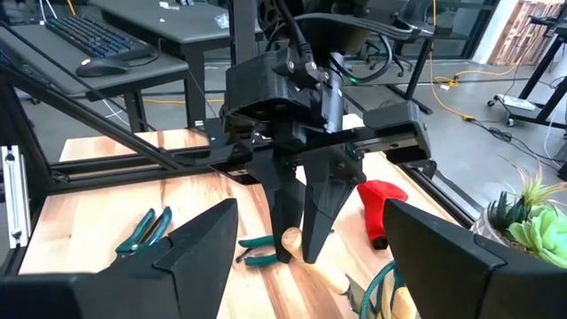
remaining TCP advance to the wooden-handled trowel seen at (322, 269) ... 79 millimeters
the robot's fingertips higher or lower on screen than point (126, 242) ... higher
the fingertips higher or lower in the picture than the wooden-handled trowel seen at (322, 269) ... higher
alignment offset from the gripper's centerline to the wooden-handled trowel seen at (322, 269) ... 14 millimeters to the right, 99 millimeters down
